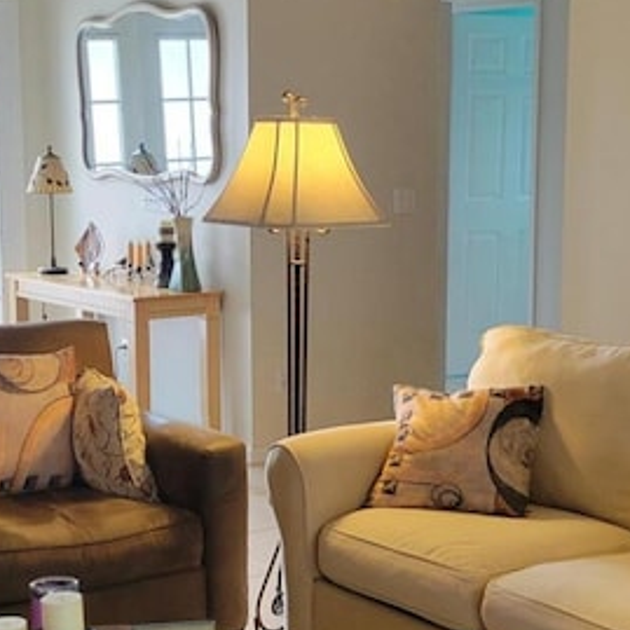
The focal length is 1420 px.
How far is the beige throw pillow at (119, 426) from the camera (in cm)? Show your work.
Endpoints: (96, 369), (118, 497)
Real size: about 33.6 cm
Size in pixels = sqrt((118 - 96)^2 + (497 - 369)^2) = 130 px
Depth = focal length * real size / size in pixels = 1420 * 33.6 / 130 = 367.0 cm
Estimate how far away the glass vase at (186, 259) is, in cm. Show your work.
Endpoints: (186, 216), (186, 293)
Real size: about 32.3 cm
Size in pixels = 293 - 216 = 77 px
Depth = focal length * real size / size in pixels = 1420 * 32.3 / 77 = 595.7 cm
